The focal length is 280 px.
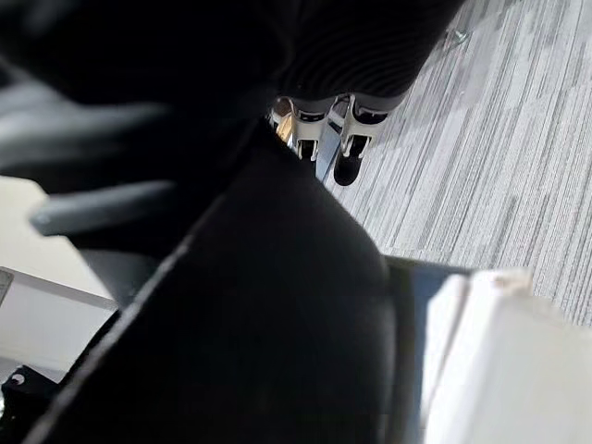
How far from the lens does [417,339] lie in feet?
0.279

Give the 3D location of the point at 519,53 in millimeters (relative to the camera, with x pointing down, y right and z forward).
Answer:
(-553, 722, 838)

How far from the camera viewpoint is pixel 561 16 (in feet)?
2.453

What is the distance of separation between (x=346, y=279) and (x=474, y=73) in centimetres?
125.2

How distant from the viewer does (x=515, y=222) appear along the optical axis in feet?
2.195

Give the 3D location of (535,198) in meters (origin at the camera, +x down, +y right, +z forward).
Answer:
(-0.082, 0.590, 0.650)

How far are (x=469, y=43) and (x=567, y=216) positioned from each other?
839 mm

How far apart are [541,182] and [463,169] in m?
0.231

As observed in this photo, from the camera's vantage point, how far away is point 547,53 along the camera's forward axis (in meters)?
0.754

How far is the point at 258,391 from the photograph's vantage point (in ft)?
0.159

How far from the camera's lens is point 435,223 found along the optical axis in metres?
0.878

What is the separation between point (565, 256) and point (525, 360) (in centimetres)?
68.1

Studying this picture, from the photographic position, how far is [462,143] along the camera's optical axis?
905mm

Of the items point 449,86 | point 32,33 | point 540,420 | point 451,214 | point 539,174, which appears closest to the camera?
point 32,33

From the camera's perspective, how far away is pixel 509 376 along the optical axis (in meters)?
0.076

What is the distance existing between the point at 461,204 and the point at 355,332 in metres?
0.918

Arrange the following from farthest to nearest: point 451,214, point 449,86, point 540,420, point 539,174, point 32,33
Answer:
point 449,86 → point 451,214 → point 539,174 → point 540,420 → point 32,33

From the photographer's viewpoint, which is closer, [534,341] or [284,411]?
[284,411]

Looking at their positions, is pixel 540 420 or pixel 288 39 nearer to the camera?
pixel 288 39

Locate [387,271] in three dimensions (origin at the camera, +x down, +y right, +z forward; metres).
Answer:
(0.012, 0.031, 0.086)

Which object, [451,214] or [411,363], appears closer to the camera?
[411,363]

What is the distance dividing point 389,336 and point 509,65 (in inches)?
46.01

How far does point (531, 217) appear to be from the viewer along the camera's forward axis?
0.641 metres
